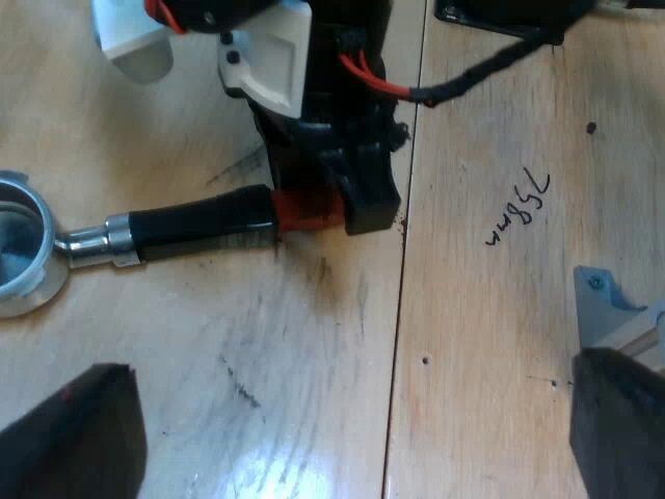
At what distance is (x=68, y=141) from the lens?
0.353 meters

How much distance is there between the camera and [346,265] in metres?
0.344

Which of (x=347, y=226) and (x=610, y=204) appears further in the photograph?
(x=610, y=204)

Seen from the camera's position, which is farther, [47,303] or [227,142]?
[227,142]

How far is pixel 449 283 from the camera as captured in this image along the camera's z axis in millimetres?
348

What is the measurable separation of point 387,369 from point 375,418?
2.6 cm

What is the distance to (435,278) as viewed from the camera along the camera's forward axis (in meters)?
0.348

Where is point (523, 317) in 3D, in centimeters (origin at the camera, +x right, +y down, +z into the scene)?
(9.9, 2.8, 34.5)

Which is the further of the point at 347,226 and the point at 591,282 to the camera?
the point at 591,282

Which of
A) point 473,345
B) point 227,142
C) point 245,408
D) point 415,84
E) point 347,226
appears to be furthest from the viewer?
point 415,84

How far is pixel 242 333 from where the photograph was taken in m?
0.317

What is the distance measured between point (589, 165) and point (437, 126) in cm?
9.9

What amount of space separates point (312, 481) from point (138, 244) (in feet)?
0.464

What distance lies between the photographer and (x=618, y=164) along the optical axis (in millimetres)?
405

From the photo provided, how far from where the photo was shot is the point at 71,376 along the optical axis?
0.295 meters

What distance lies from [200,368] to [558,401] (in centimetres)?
18.2

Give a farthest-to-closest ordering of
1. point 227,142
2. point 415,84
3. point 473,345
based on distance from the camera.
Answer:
point 415,84, point 227,142, point 473,345

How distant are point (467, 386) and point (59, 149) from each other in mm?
254

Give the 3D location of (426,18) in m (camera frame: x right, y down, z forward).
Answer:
(0.060, -0.173, 0.443)

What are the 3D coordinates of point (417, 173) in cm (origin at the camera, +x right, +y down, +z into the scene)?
(4.6, -5.6, 37.9)

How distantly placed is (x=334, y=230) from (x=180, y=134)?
4.18 inches

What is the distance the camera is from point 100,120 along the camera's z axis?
363 millimetres

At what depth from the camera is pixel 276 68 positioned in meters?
0.241
